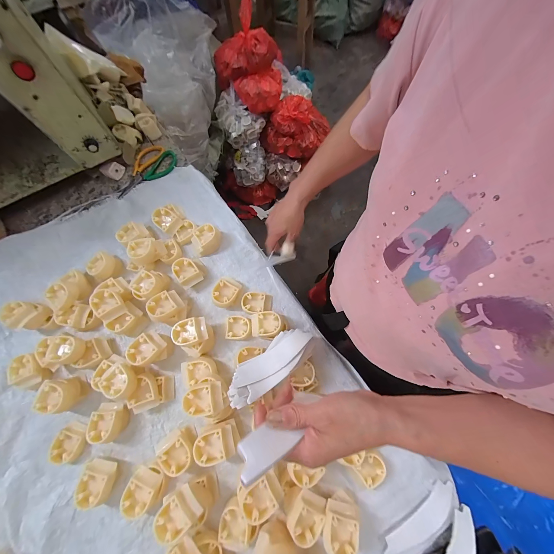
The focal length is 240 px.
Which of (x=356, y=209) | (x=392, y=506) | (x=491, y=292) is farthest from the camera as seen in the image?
(x=356, y=209)

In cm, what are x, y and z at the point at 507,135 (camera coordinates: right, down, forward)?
(13.5, -8.3, 14.0)

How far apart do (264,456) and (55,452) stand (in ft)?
1.559

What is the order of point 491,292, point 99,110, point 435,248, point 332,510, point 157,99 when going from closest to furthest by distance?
point 491,292, point 435,248, point 332,510, point 99,110, point 157,99

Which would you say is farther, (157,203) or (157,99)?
(157,99)

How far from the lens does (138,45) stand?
34.06 inches

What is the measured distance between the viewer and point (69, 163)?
561 millimetres

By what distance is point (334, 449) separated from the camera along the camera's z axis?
7.82 inches

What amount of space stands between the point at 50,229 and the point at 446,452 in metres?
0.787

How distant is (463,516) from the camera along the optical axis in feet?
1.278

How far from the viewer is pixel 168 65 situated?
2.969 ft

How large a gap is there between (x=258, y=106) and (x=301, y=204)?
96.2 cm

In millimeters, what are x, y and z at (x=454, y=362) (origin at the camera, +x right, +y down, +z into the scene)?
(156, 76, 211)

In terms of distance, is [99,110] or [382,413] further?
[99,110]

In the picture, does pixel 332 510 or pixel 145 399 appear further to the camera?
pixel 145 399

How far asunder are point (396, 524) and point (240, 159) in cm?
135.5

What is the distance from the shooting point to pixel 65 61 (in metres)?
0.535

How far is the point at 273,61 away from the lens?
112.5cm

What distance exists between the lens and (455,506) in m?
0.397

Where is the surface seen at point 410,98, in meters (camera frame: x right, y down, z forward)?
(0.108, -0.144, 0.193)

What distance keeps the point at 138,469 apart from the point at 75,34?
1598 millimetres

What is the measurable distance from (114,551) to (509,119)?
2.321 ft

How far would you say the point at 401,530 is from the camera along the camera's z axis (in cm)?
39.0
